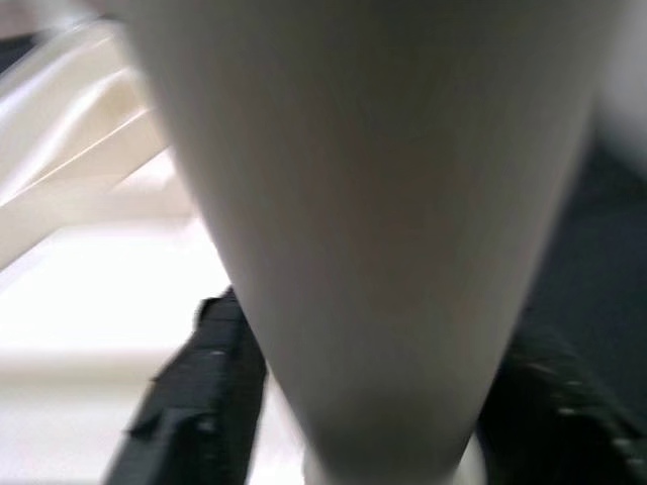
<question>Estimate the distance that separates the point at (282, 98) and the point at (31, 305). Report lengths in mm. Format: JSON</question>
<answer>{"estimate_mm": 207}</answer>
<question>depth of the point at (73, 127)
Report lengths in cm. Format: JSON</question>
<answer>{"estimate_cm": 28.7}</answer>
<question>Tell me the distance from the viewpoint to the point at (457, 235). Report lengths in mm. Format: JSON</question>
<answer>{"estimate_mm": 49}</answer>
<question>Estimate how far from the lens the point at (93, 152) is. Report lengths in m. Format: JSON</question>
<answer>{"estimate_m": 0.251}</answer>
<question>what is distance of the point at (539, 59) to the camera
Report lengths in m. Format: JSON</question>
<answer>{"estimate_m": 0.040}</answer>
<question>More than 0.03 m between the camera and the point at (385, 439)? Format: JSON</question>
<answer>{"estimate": true}</answer>
